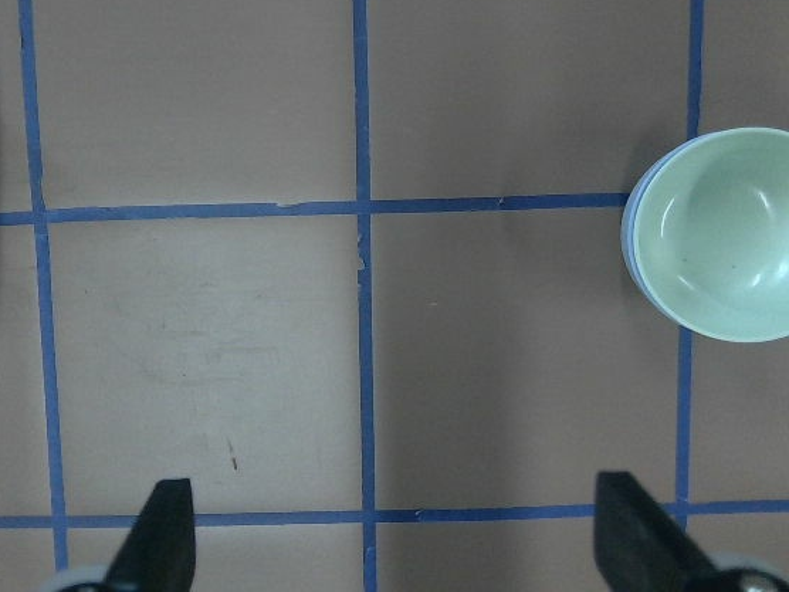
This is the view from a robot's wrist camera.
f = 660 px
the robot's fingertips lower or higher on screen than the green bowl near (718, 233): lower
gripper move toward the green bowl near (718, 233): 26.7 centimetres right; 3.8 centimetres up; 32.6 centimetres forward
